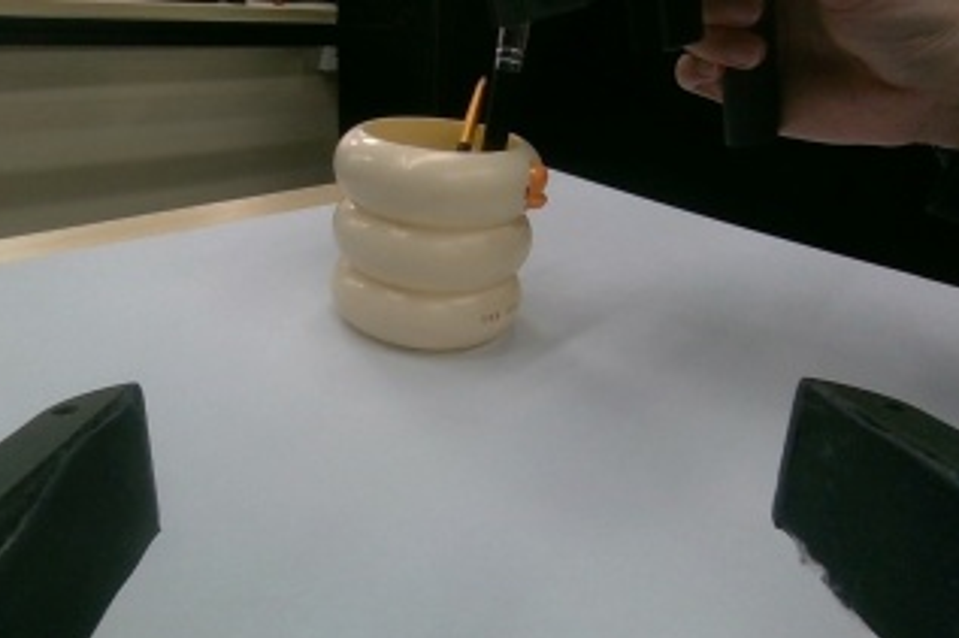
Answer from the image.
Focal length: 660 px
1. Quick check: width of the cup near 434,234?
Around 9.5 centimeters
